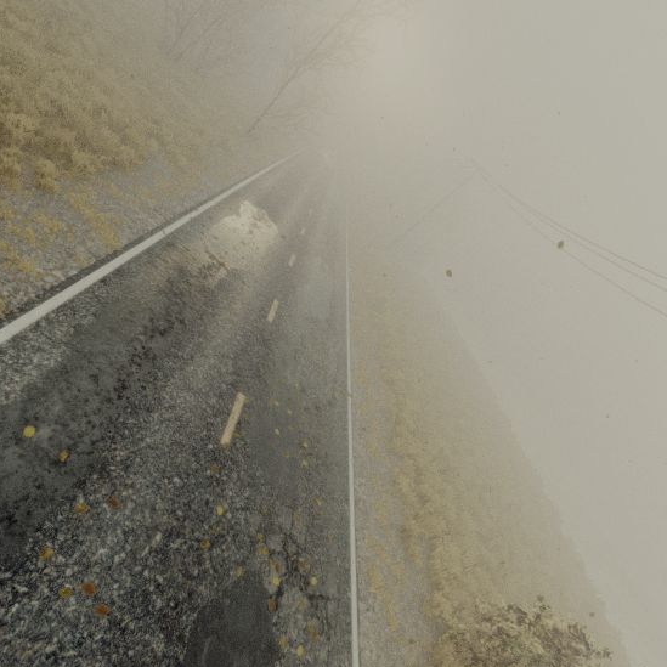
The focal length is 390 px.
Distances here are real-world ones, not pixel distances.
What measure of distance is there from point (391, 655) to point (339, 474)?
3.53 metres

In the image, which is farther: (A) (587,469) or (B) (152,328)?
(A) (587,469)

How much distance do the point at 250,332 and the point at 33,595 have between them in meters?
6.95

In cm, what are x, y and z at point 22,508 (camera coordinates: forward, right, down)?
(420, -343, 193)

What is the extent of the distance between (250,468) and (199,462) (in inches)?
43.6

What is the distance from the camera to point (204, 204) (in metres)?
13.4

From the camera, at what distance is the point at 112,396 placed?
5.91m

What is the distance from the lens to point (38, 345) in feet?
18.3

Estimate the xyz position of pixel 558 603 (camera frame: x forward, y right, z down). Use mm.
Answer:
(15172, 8781, 10541)

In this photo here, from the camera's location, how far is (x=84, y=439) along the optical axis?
5.18 m

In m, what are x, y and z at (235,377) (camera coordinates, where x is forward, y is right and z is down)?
(8.46, -2.16, 0.96)

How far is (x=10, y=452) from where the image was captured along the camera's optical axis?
446 cm

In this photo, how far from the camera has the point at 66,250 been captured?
7.41 metres

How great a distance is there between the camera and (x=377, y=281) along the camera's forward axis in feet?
90.2

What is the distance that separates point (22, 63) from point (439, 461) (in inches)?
697

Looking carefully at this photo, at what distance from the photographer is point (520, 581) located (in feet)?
44.9

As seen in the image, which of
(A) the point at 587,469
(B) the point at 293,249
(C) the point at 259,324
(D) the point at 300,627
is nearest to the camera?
(D) the point at 300,627

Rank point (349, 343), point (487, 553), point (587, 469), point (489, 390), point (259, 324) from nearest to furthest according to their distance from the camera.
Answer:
point (259, 324) < point (487, 553) < point (349, 343) < point (489, 390) < point (587, 469)

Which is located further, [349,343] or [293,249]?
[293,249]

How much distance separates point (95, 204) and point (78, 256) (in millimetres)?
2031

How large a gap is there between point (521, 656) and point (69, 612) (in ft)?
28.3

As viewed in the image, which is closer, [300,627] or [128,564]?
[128,564]
